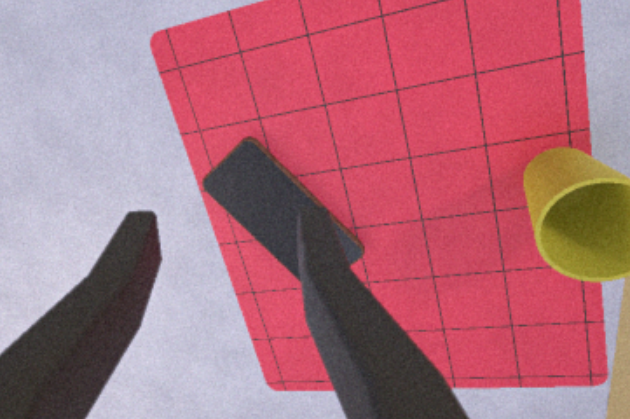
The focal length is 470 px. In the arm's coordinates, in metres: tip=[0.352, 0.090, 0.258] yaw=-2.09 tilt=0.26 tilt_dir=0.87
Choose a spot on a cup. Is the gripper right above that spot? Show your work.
Cup: pixel (592, 217)
Where the gripper would land: (341, 54)
Error right in the picture ~ 0.190 m
Error up in the picture ~ -0.109 m
Picture right, in the arm's axes = (cos(yaw), sin(yaw)) = (cos(-2.09), sin(-2.09)) = (-0.496, -0.868)
Picture up, in the arm's axes = (-sin(yaw), cos(yaw)) = (0.868, -0.496)
Move = error right * picture right + error up * picture up = 0.190 * (-0.496, -0.868) + (-0.109) * (0.868, -0.496) = (-0.189, -0.111) m
Target = tip + move = (0.352, 0.090) + (-0.189, -0.111) = (0.163, -0.021) m
Distance to move = sqrt((-0.189)**2 + (-0.111)**2) = 0.219 m
Lined up (within 0.02 m)? 0.219 >= 0.02, so no
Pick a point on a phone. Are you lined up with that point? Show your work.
Phone: pixel (269, 201)
Where the gripper would land: (341, 54)
Error right in the picture ~ -0.058 m
Error up in the picture ~ -0.132 m
Picture right, in the arm's axes = (cos(yaw), sin(yaw)) = (cos(-2.09), sin(-2.09)) = (-0.496, -0.868)
Picture up, in the arm's axes = (-sin(yaw), cos(yaw)) = (0.868, -0.496)
Move = error right * picture right + error up * picture up = -0.058 * (-0.496, -0.868) + (-0.132) * (0.868, -0.496) = (-0.086, 0.116) m
Target = tip + move = (0.352, 0.090) + (-0.086, 0.116) = (0.266, 0.206) m
Distance to move = sqrt((-0.086)**2 + 0.116**2) = 0.144 m
Lined up (within 0.02 m)? 0.144 >= 0.02, so no
